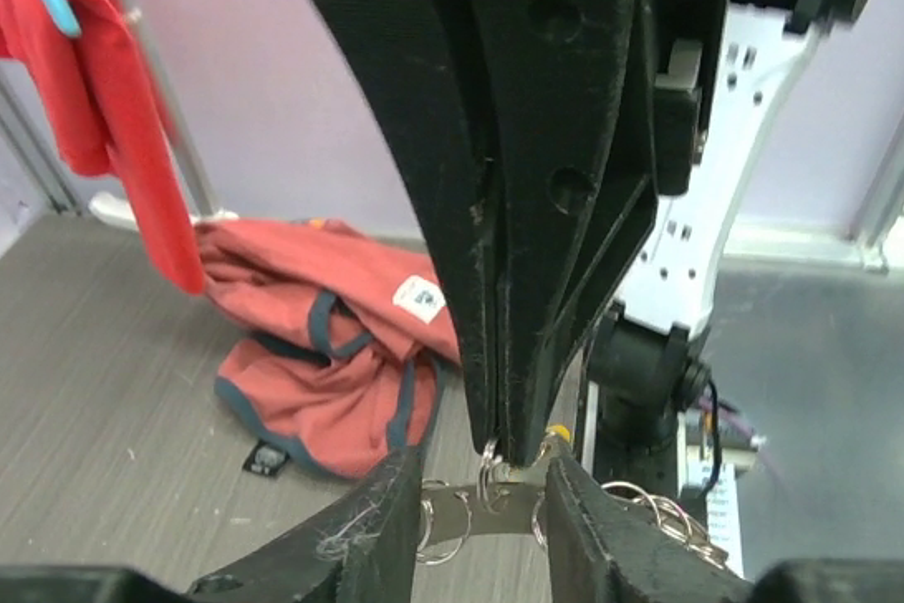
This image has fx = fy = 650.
left/right shift for the red cloth at (90, 78) (metres; use signs: + is right) = -0.257
forward gripper travel left to the red cloth at (90, 78) (metres) = 0.333
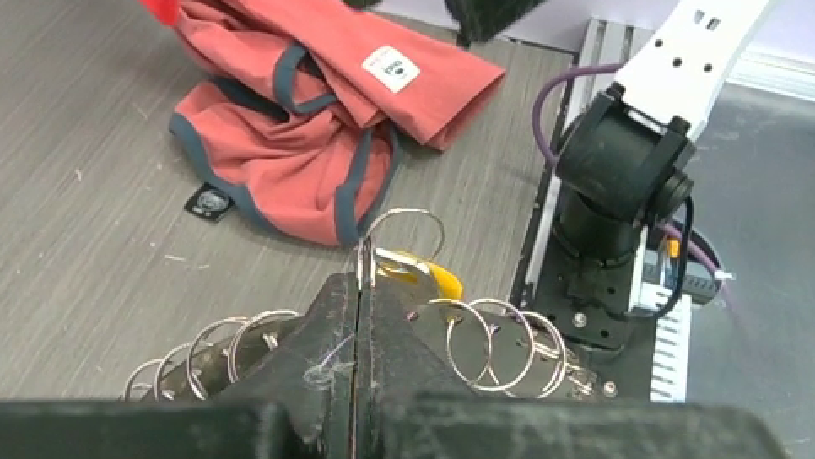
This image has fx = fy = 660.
left/right shift for the small dark tag at (211, 205) (metres; use signs: + is right) = -0.130
forward gripper travel left to the small dark tag at (211, 205) (metres) = 0.289
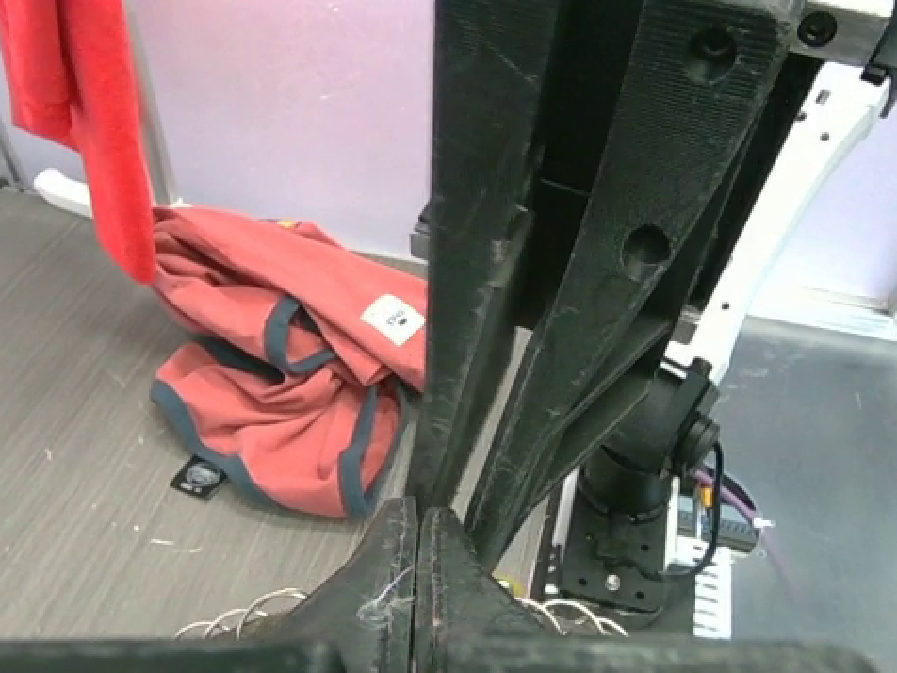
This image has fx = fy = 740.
left/right shift for the red cloth at (61, 27) (metres; count right as positive) = -0.213
forward gripper travel left to the red cloth at (61, 27) (metres) = 0.376
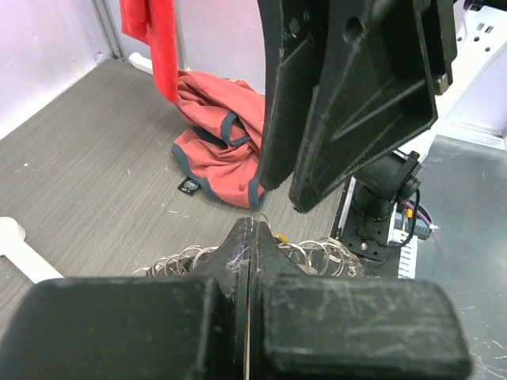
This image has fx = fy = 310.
left/right shift for the small dark tag at (188, 186) (metres; positive means right) = -0.118
forward gripper travel left to the small dark tag at (188, 186) (metres) = 0.288
